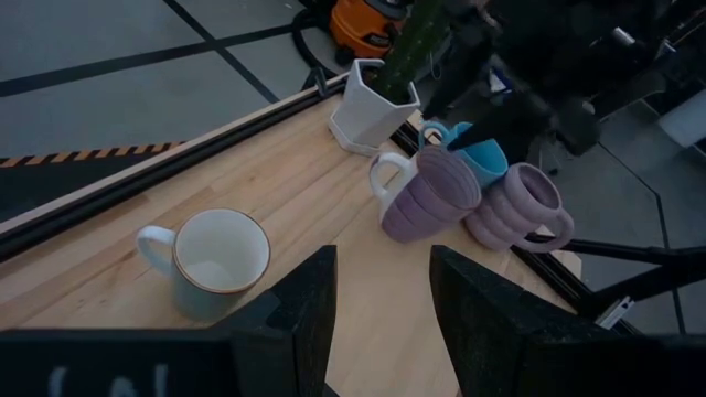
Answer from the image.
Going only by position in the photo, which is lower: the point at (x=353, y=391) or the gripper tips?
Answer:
the point at (x=353, y=391)
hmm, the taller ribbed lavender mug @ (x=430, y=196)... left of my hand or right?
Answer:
right
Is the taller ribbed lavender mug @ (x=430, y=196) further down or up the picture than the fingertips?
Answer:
up
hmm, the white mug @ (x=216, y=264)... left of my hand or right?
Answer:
left
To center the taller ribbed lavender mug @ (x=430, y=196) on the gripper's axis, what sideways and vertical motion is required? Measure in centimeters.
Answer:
6.4 cm right; 6.2 cm down
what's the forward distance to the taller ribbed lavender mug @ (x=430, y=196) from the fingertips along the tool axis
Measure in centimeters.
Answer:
24.3 cm
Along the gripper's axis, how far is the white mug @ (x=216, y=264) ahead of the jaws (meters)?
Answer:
0.209 m
